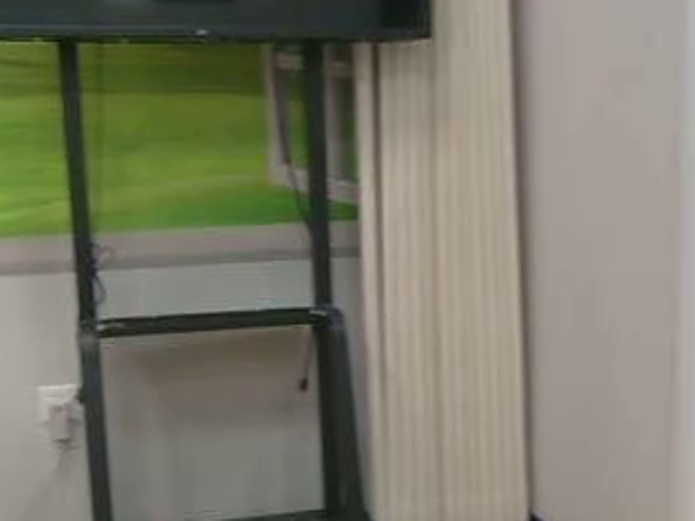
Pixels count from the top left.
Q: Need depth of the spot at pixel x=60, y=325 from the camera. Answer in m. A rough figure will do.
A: 1.94 meters
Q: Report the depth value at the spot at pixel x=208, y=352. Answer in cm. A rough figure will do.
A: 202 centimeters
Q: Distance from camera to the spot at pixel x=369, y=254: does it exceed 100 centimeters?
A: yep
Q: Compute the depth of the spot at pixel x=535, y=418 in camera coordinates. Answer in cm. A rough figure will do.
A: 205 centimeters
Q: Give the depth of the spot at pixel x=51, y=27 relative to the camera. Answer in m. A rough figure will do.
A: 1.69 meters
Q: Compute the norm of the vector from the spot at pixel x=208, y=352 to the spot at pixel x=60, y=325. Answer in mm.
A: 342 millimeters
